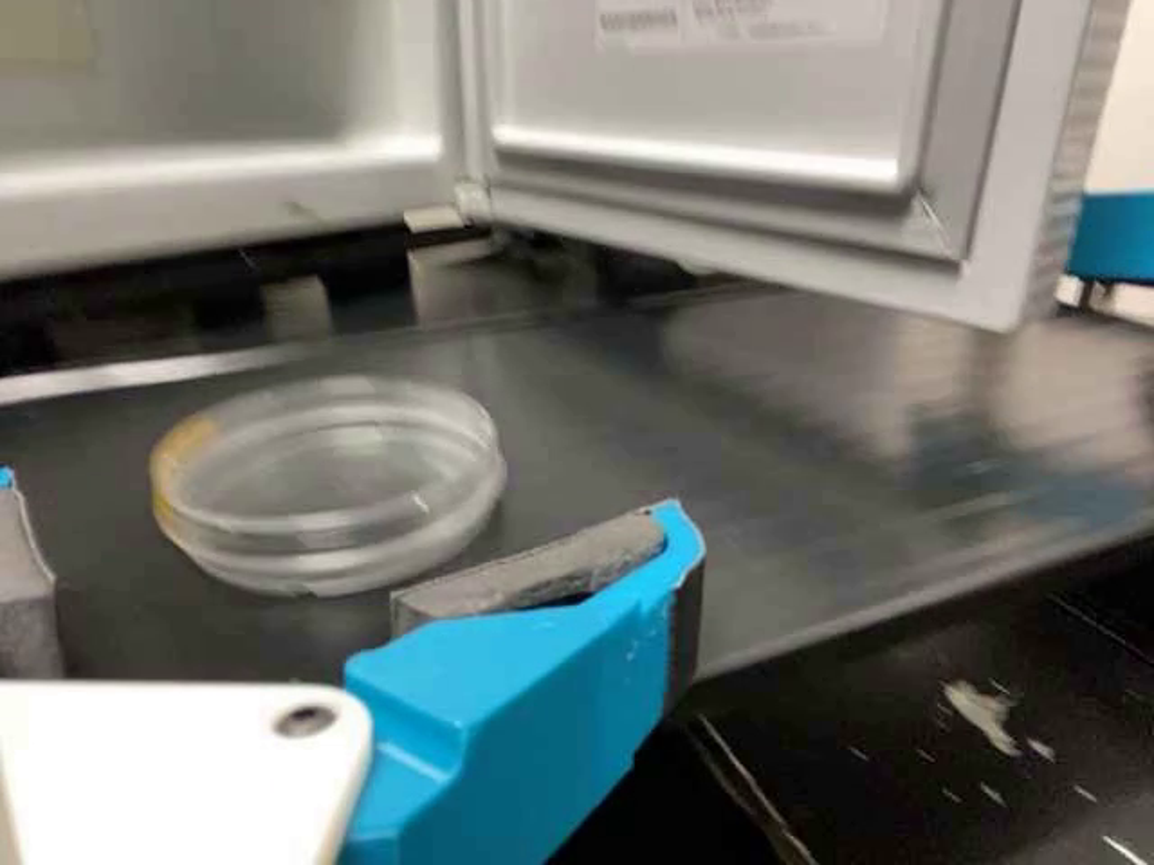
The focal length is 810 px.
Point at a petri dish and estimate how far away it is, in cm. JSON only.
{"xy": [327, 476], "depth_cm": 25.4}
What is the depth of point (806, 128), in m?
0.303
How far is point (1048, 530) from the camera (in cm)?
23.1
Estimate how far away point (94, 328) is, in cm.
39.2
